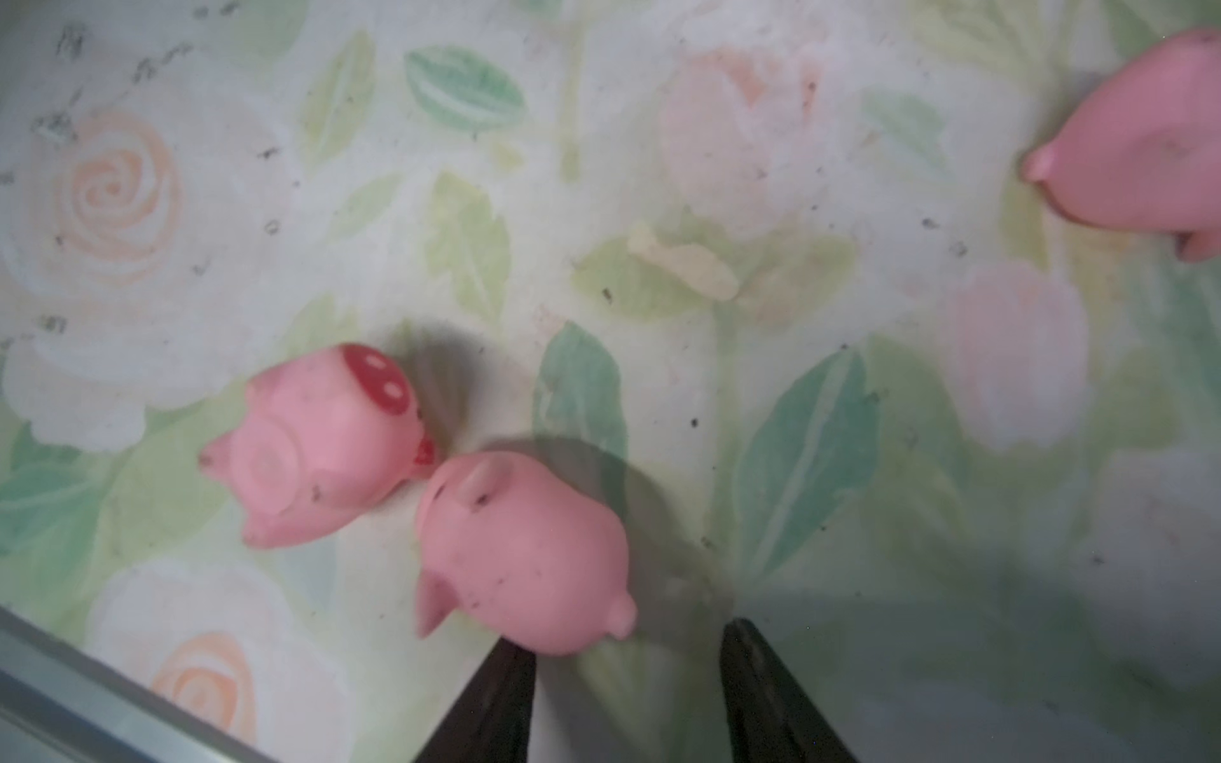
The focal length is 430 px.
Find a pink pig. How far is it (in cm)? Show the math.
Pixel: (328, 440)
Endpoints: (231, 490), (410, 387)
Size in the image = √((410 - 231)² + (490 - 387)²) = 207 px
True size ≈ 3.9 cm
Distance from the camera = focal length · true size / size in the image = 430 · 3.9 / 207 = 8.1 cm
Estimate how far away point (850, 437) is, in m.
0.10
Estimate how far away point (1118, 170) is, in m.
0.08
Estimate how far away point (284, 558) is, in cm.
10.8
